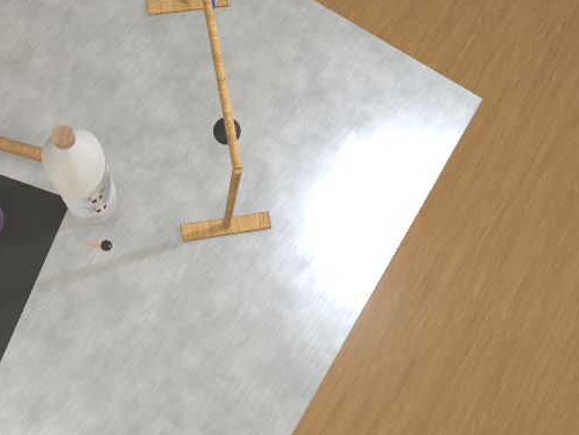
**Question:** What's the range from the camera to the bottle at <80, 173>? In meters, please. Return JSON.
**Answer:** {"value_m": 0.98}

**Question:** Depth reading at the surface at <13, 373>? In meters, please. Return JSON.
**Answer:** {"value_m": 1.13}

**Question:** The surface at <38, 181> — depth? In meters, please. Return JSON.
**Answer:** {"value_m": 1.22}

**Question:** The bottle at <80, 173> from the surface at <13, 373>, distance? In meters, please. Return JSON.
**Answer:** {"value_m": 0.39}

**Question:** The surface at <391, 269> is less than 0.9 metres from camera, true? Return JSON.
**Answer:** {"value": false}

